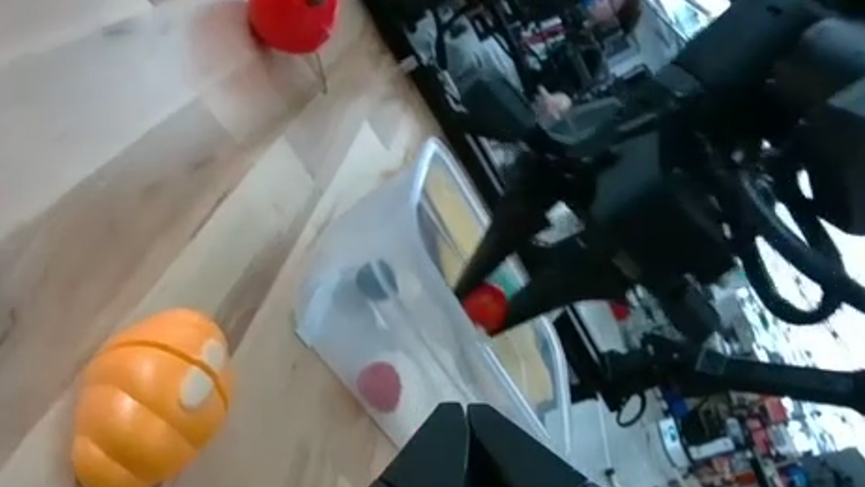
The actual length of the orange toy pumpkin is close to 65 millimeters.
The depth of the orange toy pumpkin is 181 millimeters.
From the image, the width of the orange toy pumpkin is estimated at 42 millimeters.
